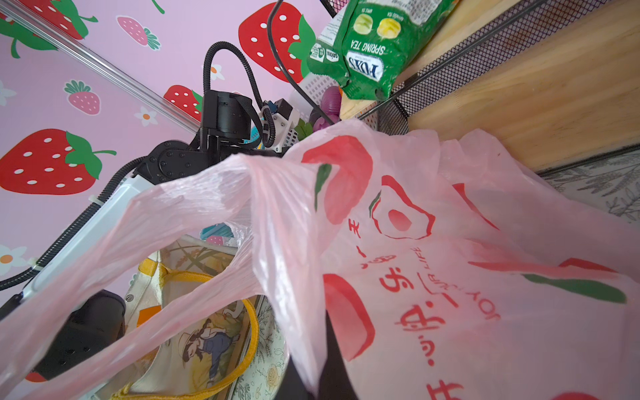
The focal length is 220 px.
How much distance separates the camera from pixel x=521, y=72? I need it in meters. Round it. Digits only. 0.25
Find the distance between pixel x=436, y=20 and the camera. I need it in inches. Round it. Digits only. 6
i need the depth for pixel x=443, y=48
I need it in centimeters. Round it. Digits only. 15
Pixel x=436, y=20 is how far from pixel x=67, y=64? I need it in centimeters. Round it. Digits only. 98
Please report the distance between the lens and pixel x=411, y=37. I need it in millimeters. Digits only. 140
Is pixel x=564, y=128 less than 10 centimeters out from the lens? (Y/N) N
